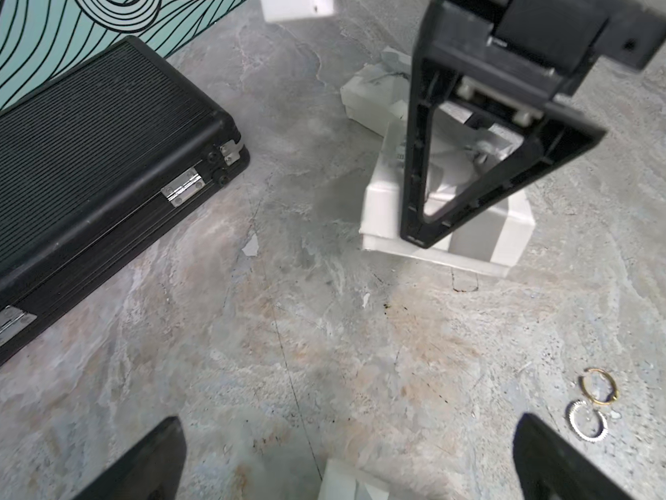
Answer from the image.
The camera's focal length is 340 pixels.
What translation of the gripper, in its own frame, lands the fingertips on the small white lift-off lid box at (x=493, y=234) (cm)?
6.3 right, 2.1 up, 6.9 forward
How far ahead of the fingertips, in the direction they point, is the black ribbed case at (x=29, y=217) (cm)?
18.1
can u tell if the black ribbed case at (x=29, y=217) is left or right of gripper
left
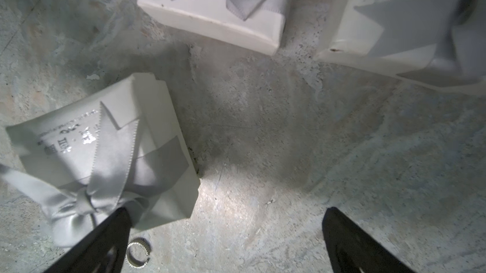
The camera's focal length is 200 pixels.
What translation of the gripper, in its own frame, lands the fingertips on the ribbon bow at (x=81, y=204) (cm)?
7.1 left, 0.5 up, 0.3 forward
